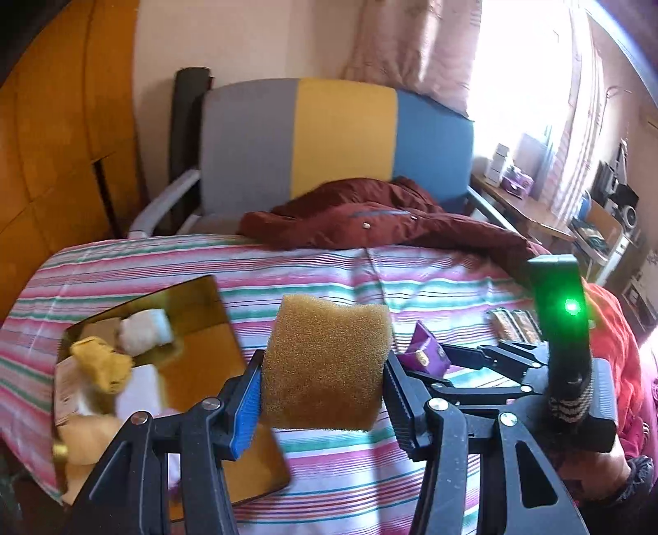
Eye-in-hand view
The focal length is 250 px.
Prompt: Does the spot at pixel (224,159) lie farther from the camera than the yellow sponge block seen at (326,362)?
Response: yes

Prompt: How far are the purple packet seen at (425,353) and the yellow sponge block seen at (326,362) from each other? Answer in millimetres.
Response: I get 116 mm.

Prompt: the purple packet seen at (425,353) further from lens than the spot at pixel (351,384)
Response: yes

